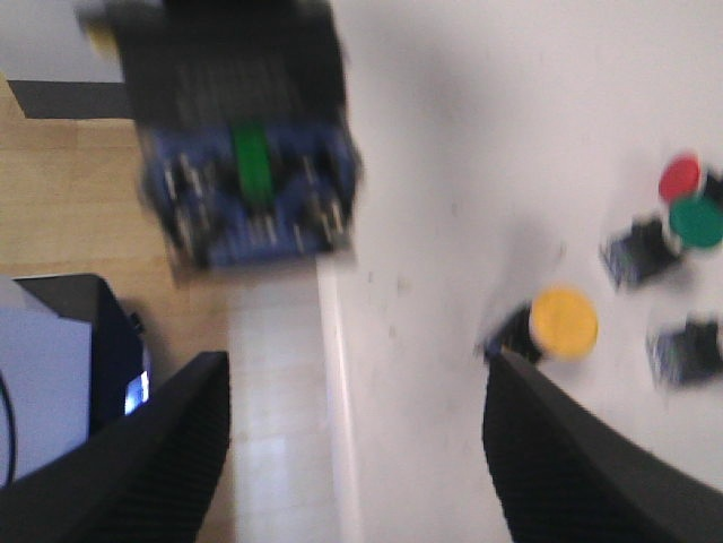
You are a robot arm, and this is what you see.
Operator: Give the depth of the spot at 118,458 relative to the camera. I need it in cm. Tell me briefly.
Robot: Maybe 7.4 cm.
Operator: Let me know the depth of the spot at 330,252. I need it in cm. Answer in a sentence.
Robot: It's about 9.8 cm away.
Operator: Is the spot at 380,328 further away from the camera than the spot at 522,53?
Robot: No.
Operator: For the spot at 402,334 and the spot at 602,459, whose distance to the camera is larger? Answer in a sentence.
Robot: The more distant is the spot at 402,334.
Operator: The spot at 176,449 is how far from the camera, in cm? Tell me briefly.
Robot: Looks like 8.5 cm.
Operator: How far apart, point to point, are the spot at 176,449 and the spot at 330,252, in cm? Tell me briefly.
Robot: Approximately 4.0 cm.
